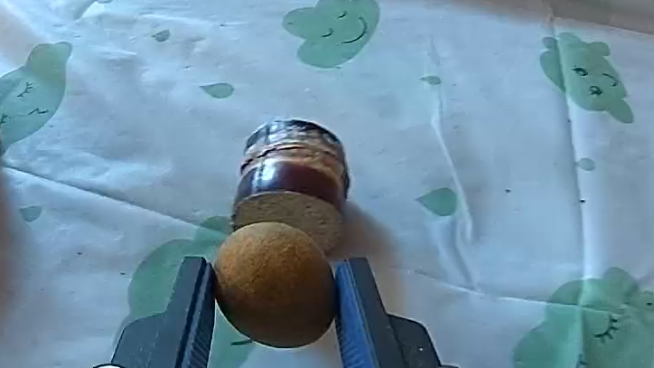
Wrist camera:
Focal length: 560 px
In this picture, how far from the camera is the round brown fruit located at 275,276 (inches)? Estimated at 4 inches.
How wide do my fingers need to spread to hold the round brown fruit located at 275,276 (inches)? Something like 1 inch.
